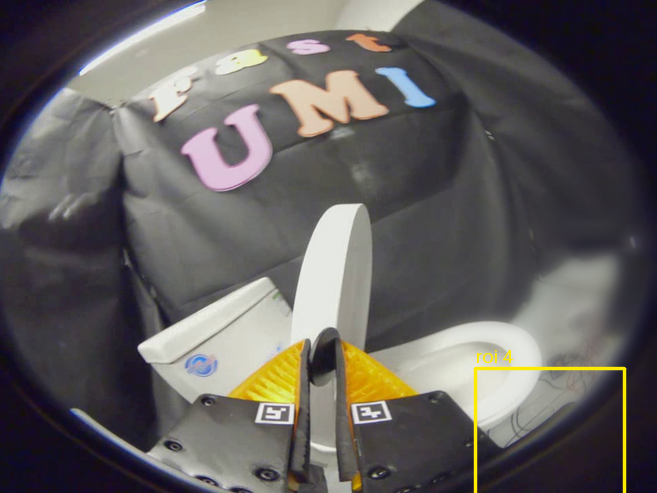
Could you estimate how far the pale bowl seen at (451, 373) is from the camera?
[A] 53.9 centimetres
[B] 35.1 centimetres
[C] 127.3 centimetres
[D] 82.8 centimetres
B
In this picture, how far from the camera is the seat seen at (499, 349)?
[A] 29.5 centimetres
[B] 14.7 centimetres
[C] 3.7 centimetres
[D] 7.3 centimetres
A
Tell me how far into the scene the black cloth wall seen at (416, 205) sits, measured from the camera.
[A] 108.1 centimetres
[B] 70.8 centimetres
B
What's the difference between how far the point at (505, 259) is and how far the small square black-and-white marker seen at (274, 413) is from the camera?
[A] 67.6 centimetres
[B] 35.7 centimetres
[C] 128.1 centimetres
A
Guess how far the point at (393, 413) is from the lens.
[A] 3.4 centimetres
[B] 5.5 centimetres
B
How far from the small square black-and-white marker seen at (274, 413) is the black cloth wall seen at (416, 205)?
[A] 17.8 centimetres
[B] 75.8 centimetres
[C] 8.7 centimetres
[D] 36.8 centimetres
B
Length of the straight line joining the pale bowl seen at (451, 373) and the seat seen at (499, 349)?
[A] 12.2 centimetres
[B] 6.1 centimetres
A
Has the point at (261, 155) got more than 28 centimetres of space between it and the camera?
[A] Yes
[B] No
A
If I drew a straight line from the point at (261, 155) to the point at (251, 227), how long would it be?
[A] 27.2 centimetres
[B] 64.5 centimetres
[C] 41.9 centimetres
A
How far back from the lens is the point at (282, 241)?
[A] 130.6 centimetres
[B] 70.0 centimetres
B
